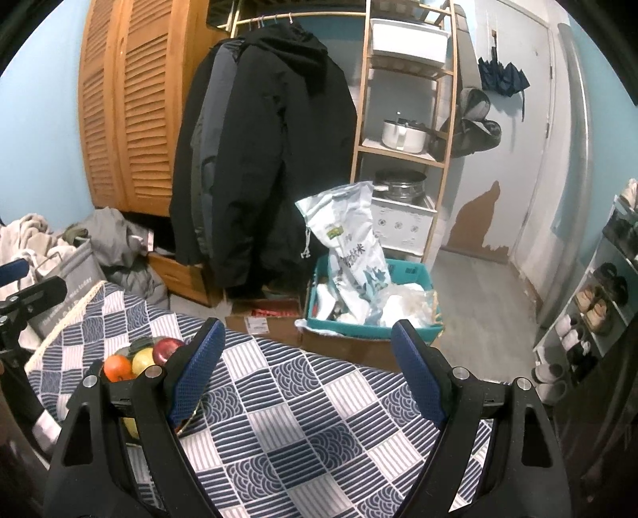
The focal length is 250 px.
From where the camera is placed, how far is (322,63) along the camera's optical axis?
1.821 feet

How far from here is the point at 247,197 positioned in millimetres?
558

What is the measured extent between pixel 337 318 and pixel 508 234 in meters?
1.568

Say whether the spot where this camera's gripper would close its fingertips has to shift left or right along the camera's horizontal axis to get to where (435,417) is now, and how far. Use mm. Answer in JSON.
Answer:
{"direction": "right", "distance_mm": 40}

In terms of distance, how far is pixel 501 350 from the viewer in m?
0.841

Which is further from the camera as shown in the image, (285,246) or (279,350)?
(285,246)

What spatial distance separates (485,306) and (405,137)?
105.0 centimetres

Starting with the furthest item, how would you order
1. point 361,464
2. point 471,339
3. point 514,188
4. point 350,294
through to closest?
point 514,188 → point 471,339 → point 350,294 → point 361,464

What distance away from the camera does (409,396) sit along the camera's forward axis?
0.374 m

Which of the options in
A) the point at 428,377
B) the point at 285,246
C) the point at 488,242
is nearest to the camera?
the point at 428,377

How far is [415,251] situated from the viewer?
762 millimetres

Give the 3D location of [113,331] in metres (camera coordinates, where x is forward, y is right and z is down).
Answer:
(0.445, -0.482, 0.182)

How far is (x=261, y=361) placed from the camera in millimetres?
422

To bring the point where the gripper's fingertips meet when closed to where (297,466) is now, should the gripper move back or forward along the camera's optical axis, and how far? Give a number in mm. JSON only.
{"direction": "forward", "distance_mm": 152}

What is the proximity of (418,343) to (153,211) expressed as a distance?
97.6 centimetres

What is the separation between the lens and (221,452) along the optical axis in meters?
0.268

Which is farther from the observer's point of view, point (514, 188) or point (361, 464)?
point (514, 188)

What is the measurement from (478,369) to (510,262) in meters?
1.117

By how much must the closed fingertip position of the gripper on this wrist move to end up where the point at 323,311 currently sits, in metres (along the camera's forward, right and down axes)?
(0.501, 0.039, 0.103)

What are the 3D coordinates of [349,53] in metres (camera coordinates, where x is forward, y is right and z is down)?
(0.725, 0.166, -0.824)

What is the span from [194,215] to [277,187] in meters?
0.255

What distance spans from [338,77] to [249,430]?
1.022 meters

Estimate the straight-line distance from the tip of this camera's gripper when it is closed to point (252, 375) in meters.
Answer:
0.332

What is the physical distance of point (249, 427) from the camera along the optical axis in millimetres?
316

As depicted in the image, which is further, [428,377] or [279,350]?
[279,350]

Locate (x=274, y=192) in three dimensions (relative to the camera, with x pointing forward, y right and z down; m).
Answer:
(0.620, -0.087, -0.169)

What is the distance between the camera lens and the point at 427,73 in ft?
1.961
